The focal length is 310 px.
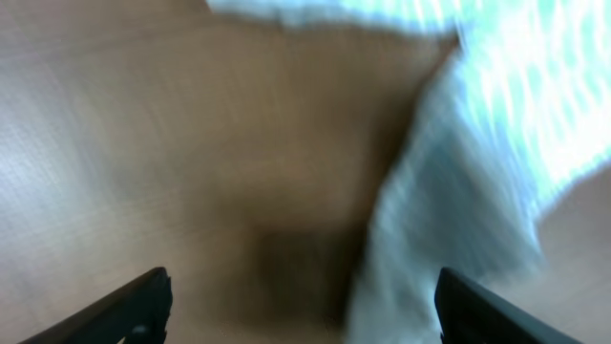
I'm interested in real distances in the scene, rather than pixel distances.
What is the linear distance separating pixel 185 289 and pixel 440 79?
16.9 cm

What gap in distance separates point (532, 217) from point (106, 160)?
9.63 inches

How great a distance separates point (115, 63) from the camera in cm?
12.5

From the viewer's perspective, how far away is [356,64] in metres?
0.155

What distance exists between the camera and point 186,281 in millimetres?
141

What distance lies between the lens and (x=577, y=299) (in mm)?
221

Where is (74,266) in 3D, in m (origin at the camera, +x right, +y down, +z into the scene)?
(-0.096, 0.039, 0.127)

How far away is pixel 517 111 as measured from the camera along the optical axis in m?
0.189

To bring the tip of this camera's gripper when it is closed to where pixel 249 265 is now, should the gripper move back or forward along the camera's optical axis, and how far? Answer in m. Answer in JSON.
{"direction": "forward", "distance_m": 0.054}

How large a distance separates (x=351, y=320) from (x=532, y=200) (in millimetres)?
141

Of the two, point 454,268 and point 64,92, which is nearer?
point 64,92

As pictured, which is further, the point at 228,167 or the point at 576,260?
the point at 576,260

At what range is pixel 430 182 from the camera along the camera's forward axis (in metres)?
0.175

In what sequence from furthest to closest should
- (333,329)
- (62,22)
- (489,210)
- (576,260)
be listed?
(576,260) > (489,210) > (333,329) > (62,22)

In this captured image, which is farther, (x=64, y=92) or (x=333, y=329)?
(x=333, y=329)

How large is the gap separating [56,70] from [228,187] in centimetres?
8.1

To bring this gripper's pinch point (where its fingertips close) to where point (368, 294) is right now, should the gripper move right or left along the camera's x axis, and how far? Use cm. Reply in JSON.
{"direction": "right", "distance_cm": 3.6}

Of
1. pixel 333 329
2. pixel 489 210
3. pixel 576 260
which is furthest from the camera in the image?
pixel 576 260

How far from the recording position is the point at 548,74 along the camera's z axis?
0.193m

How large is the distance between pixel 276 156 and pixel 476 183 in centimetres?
12.3

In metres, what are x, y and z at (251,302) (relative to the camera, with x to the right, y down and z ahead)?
(-0.027, 0.063, 0.151)

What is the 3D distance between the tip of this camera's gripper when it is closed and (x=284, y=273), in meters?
0.062

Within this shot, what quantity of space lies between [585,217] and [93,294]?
301mm

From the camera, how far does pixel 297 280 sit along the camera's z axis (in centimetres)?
15.7

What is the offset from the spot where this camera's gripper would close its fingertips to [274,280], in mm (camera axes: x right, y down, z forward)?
(-15, 20, 58)

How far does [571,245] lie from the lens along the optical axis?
21.4 centimetres

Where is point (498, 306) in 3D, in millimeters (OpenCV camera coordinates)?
(43, 30, 68)
